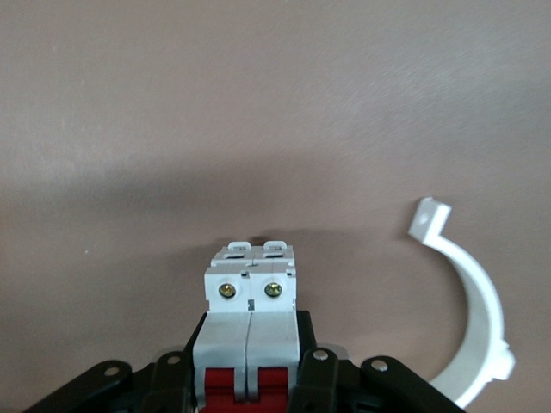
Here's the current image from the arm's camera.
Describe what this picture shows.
Black gripper fingers are around a white circuit breaker with two brass-coloured screws and a red part, and a curved white plastic piece lies nearby on a plain brownish surface.

Measure how far the spot at pixel x=108, y=131 and the circuit breaker at x=250, y=323 are from each other. (in mm) Format: JSON
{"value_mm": 128}

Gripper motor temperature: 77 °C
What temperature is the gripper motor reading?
The gripper motor reads 77 °C.

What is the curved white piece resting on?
A plain brownish surface.

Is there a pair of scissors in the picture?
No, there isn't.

Report the point-to-point distance between the spot at pixel x=344, y=218 and the spot at pixel x=162, y=42. (in mm) Format: JSON
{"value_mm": 131}

Looking at this photo, is the spot at pixel x=96, y=199 farther from the camera than the circuit breaker at x=250, y=323? Format: JSON
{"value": true}

What's the depth of the spot at pixel x=162, y=42 in this frame? (in mm) Format: JSON
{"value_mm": 167}

